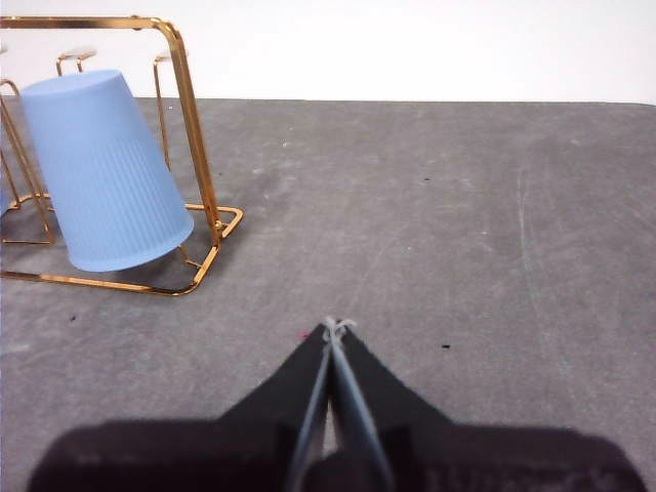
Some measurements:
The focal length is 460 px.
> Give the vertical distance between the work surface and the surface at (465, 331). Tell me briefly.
The surface at (465, 331) is 0.0 centimetres above the work surface.
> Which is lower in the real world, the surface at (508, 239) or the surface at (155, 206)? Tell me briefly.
The one that's lower is the surface at (508, 239).
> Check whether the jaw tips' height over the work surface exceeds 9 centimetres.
yep
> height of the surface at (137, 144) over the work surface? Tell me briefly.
Relative to the work surface, the height of the surface at (137, 144) is 11.1 centimetres.
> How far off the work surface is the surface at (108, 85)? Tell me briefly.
Measured up from the work surface, the surface at (108, 85) is at 14.5 centimetres.
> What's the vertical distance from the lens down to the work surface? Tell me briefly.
The camera is 21.4 centimetres above the work surface.
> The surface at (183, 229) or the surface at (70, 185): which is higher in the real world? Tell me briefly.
The one that's higher is the surface at (70, 185).
